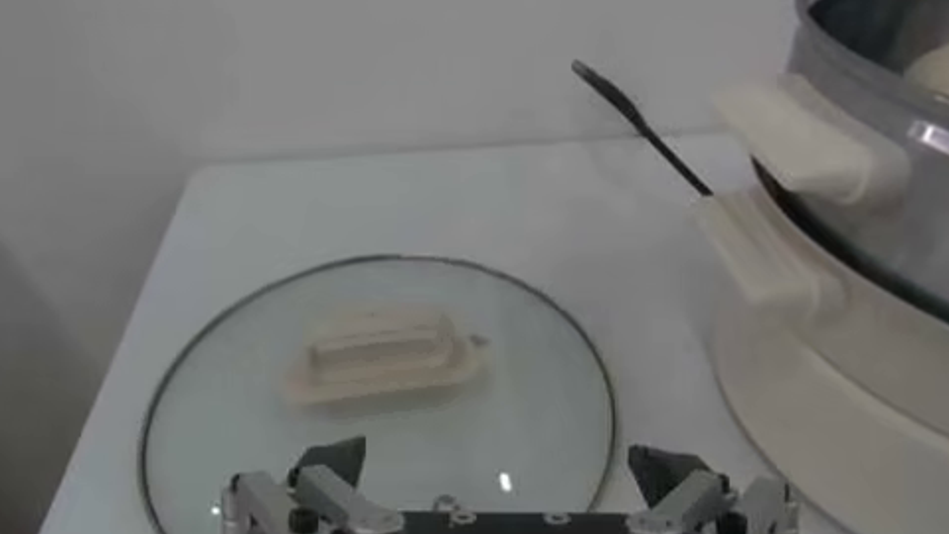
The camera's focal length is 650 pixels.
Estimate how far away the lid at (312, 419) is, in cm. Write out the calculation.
Actual span ≈ 27.8 cm
Edges: (138, 461), (596, 353)
Span in pixels = √((596 - 138)² + (461 - 353)²) = 471 px
Distance = focal length · actual span / span in pixels = 650 · 27.8 / 471 = 38.4 cm
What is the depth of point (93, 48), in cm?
54.0
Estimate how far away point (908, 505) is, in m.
0.288
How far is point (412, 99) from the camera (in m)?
0.601
